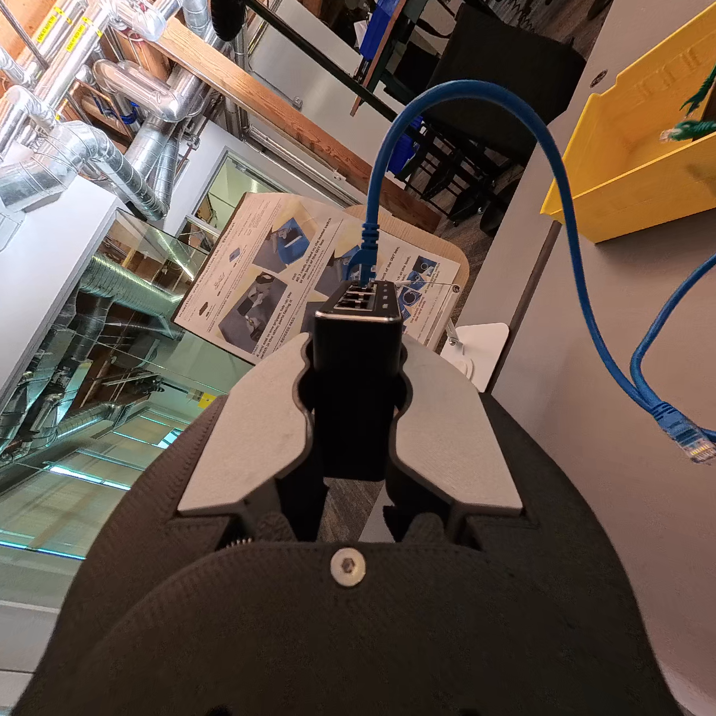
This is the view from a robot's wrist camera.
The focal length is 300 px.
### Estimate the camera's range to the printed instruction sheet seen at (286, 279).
18.8 inches

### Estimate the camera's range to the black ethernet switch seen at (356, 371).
3.8 inches

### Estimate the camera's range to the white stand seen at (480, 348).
22.1 inches

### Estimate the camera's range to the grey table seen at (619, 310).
14.7 inches

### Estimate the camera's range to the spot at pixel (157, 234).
98.5 inches

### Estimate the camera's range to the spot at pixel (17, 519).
127.0 inches

